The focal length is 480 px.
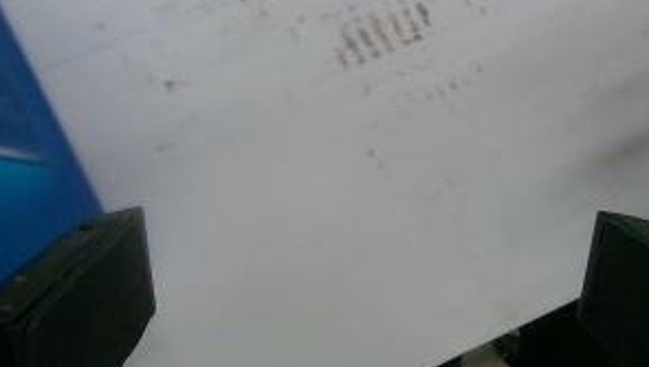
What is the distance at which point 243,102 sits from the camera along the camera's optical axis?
0.325m

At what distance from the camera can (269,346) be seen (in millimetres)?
333

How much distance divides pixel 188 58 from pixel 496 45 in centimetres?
21.7

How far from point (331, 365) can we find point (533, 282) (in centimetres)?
16.3

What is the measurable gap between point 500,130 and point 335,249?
14.7cm

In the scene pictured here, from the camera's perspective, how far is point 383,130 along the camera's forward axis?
0.338 meters

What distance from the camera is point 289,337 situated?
335mm

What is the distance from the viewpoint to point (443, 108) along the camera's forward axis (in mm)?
343

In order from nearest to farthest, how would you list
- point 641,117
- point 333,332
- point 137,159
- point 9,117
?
point 9,117
point 137,159
point 333,332
point 641,117

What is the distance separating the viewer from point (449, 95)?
0.343 m

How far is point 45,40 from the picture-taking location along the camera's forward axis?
1.010ft

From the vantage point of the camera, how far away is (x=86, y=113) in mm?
313

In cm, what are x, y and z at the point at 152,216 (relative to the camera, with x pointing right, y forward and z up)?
(-11.6, 32.0, -2.2)

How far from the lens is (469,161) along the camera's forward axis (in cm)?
34.7

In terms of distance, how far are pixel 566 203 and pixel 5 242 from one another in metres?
0.353

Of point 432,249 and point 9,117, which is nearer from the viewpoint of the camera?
point 9,117

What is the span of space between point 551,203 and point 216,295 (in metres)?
0.253

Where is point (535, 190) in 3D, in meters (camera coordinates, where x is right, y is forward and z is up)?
(0.156, 0.355, -0.005)

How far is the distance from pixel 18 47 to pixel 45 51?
0.015 m

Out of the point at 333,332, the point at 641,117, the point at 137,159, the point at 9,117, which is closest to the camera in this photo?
the point at 9,117

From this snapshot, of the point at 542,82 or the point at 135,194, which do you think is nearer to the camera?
the point at 135,194

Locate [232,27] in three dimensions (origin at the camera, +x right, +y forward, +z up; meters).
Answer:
(-0.062, 0.323, 0.105)

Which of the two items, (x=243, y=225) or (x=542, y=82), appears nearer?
(x=243, y=225)
